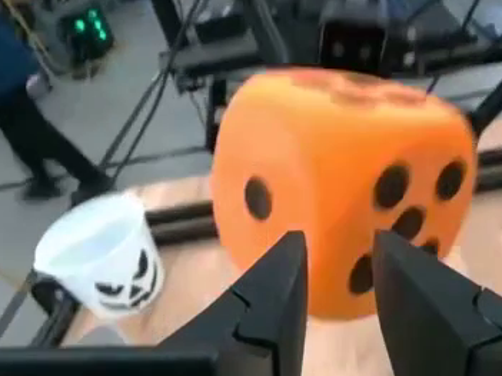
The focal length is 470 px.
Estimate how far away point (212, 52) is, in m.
1.001
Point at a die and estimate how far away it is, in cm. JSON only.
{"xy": [343, 159], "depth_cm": 15.1}
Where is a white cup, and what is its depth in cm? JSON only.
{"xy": [99, 275], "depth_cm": 55.4}
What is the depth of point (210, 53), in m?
0.998
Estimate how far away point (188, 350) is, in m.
0.036
